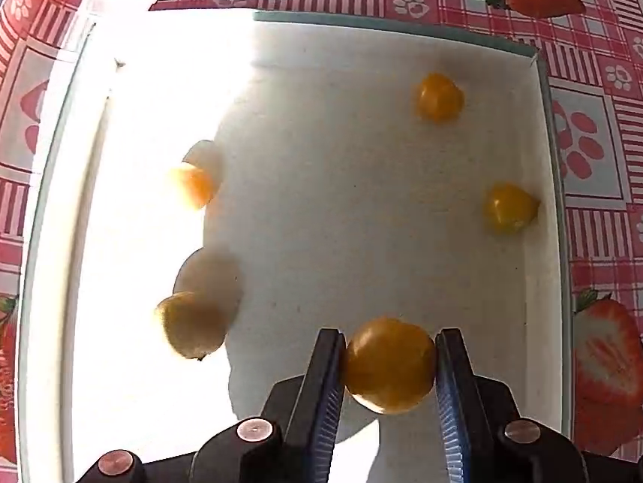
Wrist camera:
Question: Not the length, the width: how wide is the small orange fruit near [437, 98], in cm?
Answer: 2.2 centimetres

Question: What's the range from the camera to the white tray near [346, 210], in cm?
Answer: 19.4 centimetres

Question: Tell me the distance between the small orange fruit near [437, 98] and the white tray near [346, 210]. I need it in cm.
Answer: 6.3 centimetres

